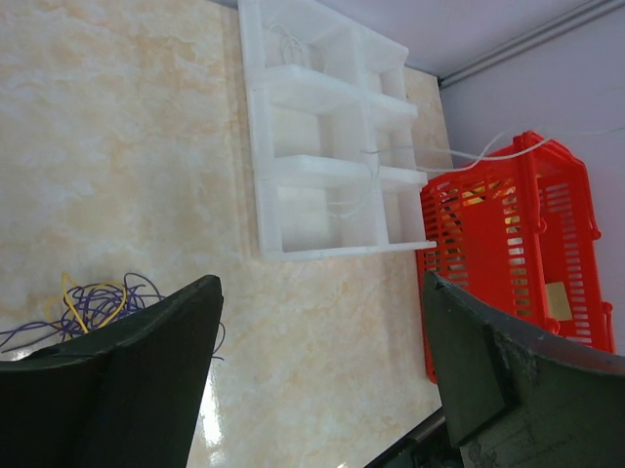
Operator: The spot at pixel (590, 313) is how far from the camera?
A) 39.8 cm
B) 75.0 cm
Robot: B) 75.0 cm
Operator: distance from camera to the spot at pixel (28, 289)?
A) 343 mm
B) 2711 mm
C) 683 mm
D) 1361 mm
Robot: A) 343 mm
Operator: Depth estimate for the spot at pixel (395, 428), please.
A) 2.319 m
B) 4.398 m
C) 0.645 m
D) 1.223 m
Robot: C) 0.645 m
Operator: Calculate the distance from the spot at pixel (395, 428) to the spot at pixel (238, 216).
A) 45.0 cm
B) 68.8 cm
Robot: A) 45.0 cm
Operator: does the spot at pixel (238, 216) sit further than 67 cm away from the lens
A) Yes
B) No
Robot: B) No
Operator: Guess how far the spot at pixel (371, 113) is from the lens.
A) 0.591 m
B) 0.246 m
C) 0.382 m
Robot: A) 0.591 m
